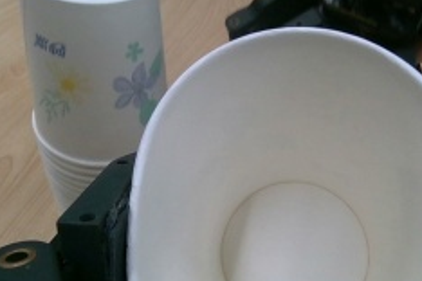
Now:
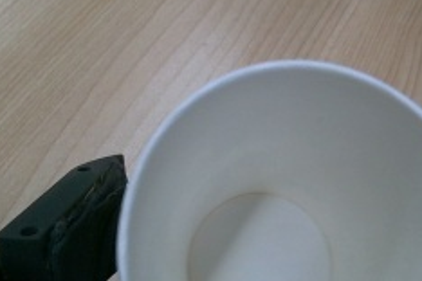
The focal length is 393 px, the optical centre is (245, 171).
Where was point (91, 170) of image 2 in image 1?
on the gripper
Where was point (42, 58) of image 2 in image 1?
out of view
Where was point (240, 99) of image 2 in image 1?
moved
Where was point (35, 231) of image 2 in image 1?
on the gripper
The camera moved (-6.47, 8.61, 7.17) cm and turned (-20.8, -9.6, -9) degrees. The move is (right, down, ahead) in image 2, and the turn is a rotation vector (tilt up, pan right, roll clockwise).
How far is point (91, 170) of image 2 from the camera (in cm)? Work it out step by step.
Same point in image 1: it moves with the camera, so can't triangulate
Estimated depth ≈ 8.6 cm
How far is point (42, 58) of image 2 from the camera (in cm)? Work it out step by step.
Same point in image 1: out of view, so can't triangulate
Estimated depth ≈ 16.3 cm
